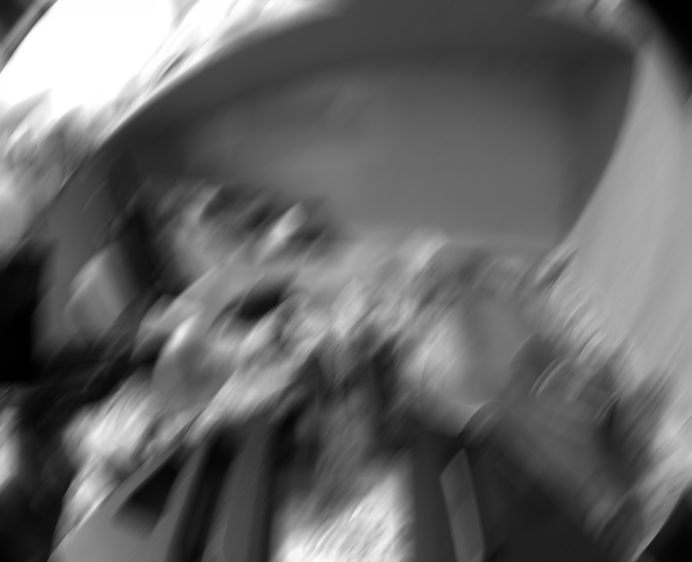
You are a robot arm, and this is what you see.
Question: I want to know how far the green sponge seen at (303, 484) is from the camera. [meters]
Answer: 0.137 m

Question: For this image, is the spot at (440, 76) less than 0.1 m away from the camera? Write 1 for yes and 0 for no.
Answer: 0

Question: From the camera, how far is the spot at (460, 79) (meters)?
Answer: 0.261 m

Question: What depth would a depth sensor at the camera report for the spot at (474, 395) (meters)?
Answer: 0.208 m

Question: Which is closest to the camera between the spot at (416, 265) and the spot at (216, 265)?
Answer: The spot at (416, 265)

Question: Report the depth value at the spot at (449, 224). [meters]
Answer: 0.391 m

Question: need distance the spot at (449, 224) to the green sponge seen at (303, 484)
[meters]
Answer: 0.394 m

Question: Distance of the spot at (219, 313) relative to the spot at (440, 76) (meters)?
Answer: 0.449 m

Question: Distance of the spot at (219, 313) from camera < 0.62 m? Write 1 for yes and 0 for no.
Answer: 1

